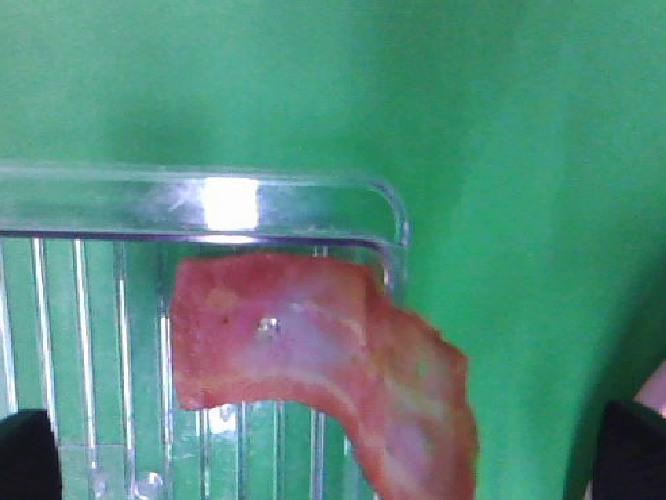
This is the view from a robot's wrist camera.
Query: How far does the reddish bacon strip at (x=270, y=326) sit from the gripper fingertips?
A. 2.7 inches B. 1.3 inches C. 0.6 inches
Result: A.
